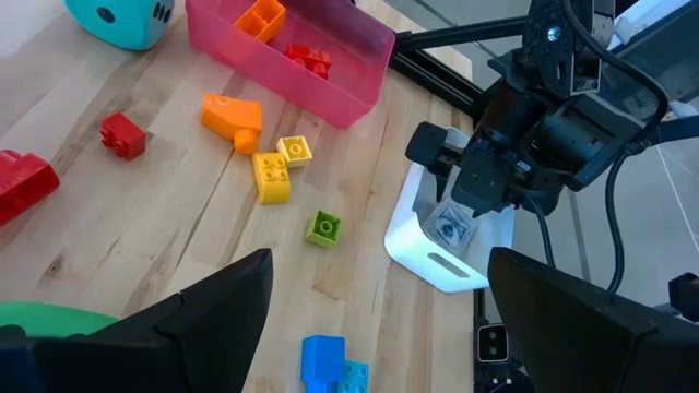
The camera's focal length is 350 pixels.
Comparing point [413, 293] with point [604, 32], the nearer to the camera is point [604, 32].
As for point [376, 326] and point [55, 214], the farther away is point [376, 326].
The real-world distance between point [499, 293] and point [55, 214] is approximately 36 centimeters.
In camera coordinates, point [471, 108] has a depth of 67 centimeters.
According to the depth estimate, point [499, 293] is 10 centimeters from the camera.
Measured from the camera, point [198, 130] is 39 centimeters away.
